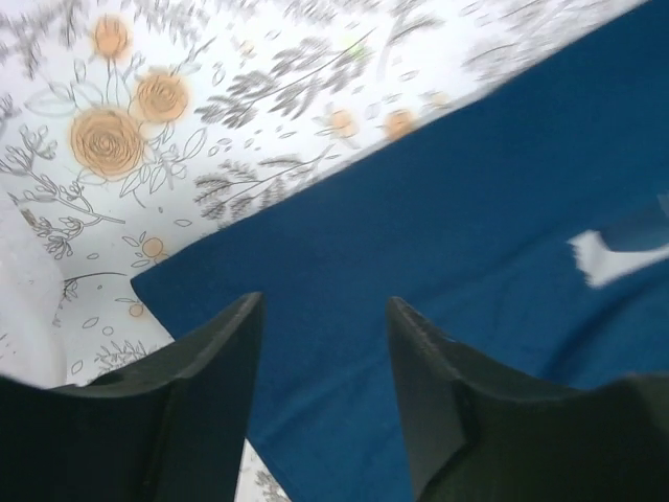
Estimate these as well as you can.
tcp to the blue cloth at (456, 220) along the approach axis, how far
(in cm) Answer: Looks like 11.1cm.
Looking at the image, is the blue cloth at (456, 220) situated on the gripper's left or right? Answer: Hmm, right.
